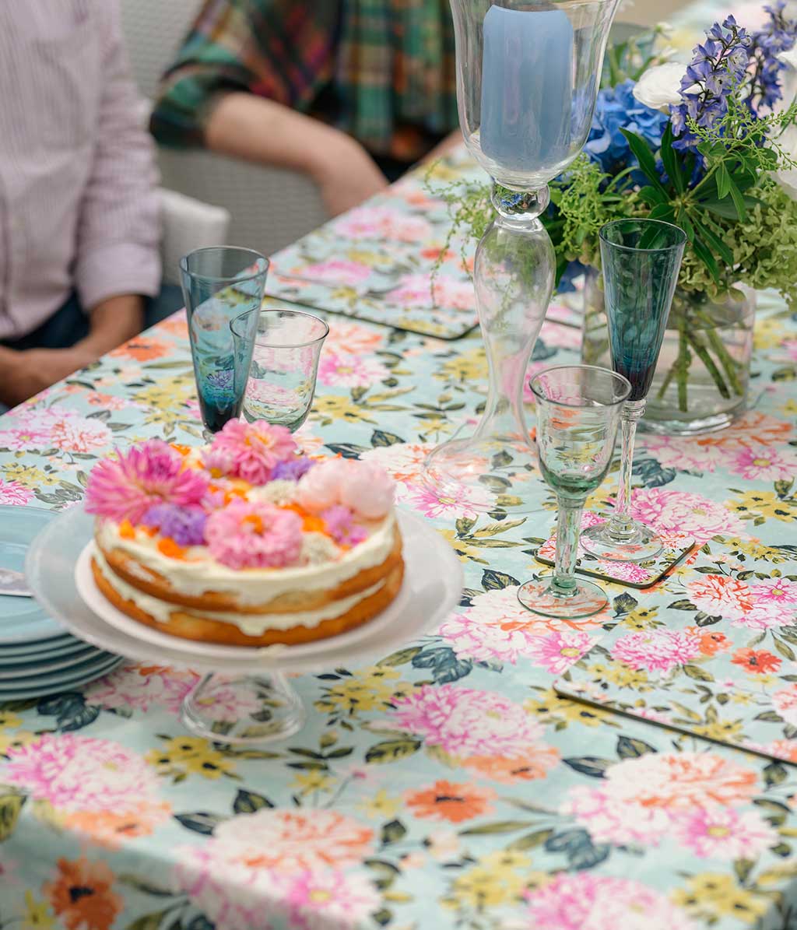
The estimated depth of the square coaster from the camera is 1.5 m.
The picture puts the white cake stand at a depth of 1.2 m.
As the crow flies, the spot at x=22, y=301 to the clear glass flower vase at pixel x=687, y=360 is 0.9 m.
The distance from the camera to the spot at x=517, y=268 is 1.6 m.
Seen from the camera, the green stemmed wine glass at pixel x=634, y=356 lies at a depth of 1.5 m.
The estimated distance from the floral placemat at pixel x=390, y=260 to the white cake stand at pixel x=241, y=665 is 0.9 m.
